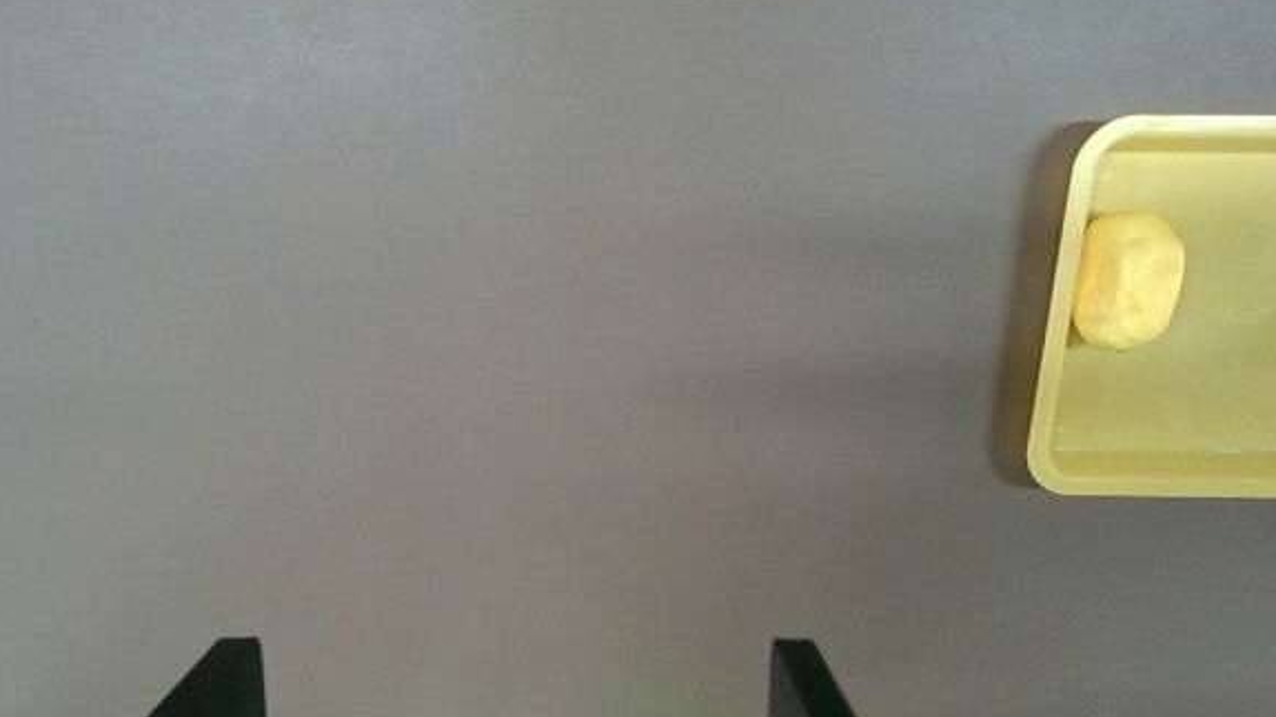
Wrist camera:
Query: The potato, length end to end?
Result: 87 millimeters.
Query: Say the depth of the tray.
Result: 608 millimeters.
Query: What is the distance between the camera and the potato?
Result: 537 millimeters.
